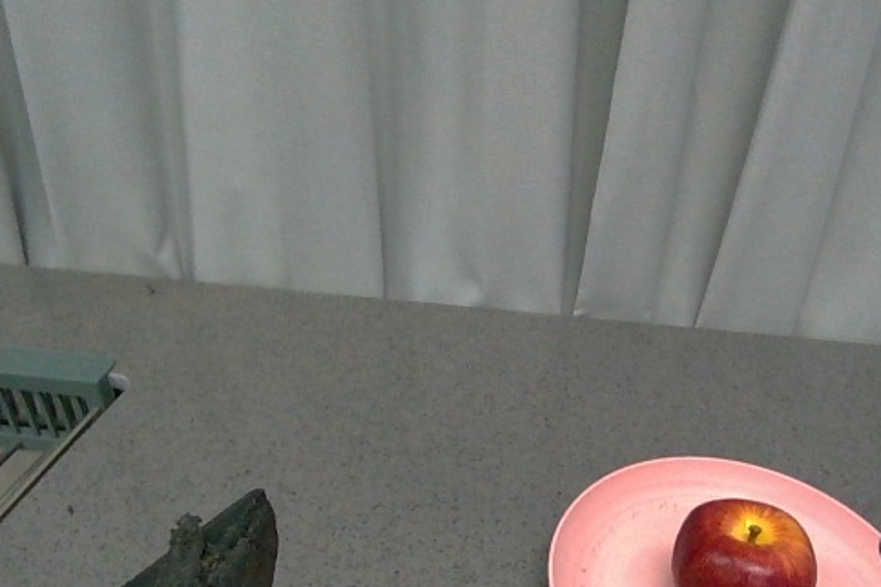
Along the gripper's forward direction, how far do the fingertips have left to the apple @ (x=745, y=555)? 211 mm
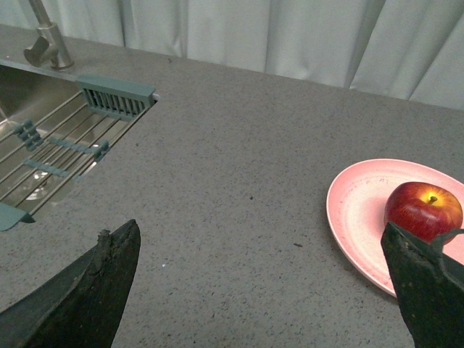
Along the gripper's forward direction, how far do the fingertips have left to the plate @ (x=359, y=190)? 281 mm
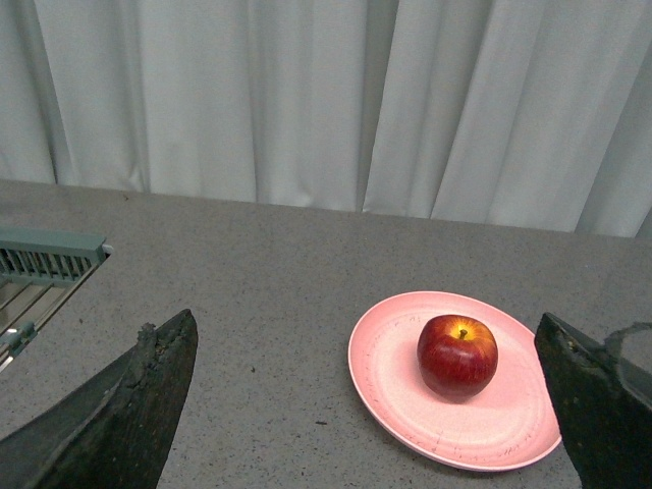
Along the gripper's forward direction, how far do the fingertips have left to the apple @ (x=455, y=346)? 210 mm
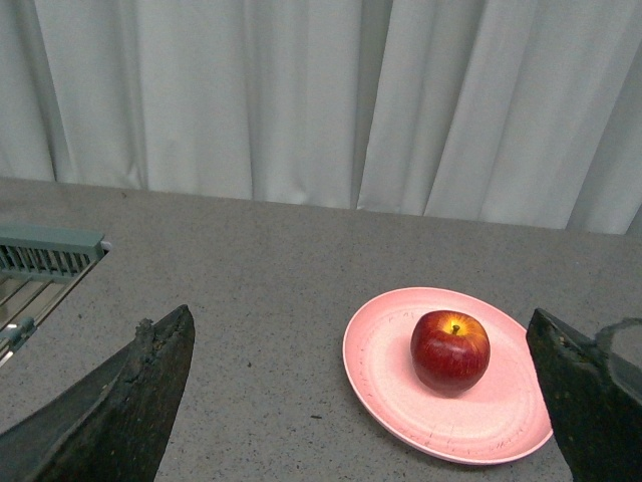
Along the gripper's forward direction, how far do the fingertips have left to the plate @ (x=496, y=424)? 174 mm
